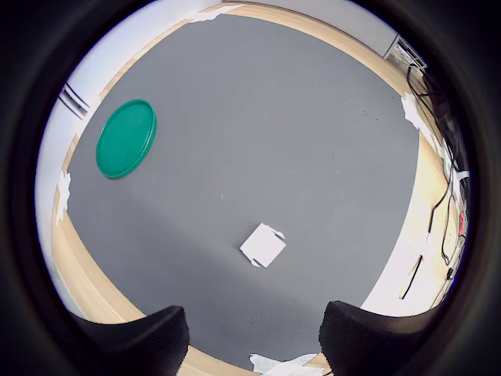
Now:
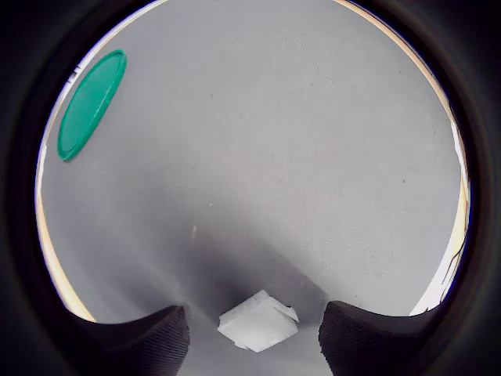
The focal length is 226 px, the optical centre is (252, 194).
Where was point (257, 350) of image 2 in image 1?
[265, 264]
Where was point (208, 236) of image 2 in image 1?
[229, 198]
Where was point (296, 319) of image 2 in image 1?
[283, 238]
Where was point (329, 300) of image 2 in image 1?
[301, 227]
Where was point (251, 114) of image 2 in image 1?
[240, 139]
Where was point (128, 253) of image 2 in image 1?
[182, 220]
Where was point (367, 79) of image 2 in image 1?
[301, 102]
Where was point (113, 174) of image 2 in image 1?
[169, 178]
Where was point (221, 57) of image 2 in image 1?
[219, 110]
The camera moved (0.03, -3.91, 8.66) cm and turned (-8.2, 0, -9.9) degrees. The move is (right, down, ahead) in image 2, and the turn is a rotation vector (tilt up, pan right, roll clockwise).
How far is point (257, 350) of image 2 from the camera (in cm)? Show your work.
Same point in image 1: (265, 264)
Lens distortion: too large to triangulate
Depth ≈ 6.9 cm
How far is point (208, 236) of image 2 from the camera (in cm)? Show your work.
Same point in image 1: (229, 198)
Lens distortion: small
Without the rotation = (229, 198) rotated by (8.2, 0, 9.9) degrees = (231, 162)
Shift in y = 162 - 236 = -74 px
Pixels from centre = 162 - 194 = -32 px
Depth = (focal length * move down - pixels from centre * move ahead) / shift = (226 * (-3.91) - (-32) * 8.66) / (-74) = (-883.66 - (-277.12)) / (-74) = -606.54 / (-74) = 8.2 cm
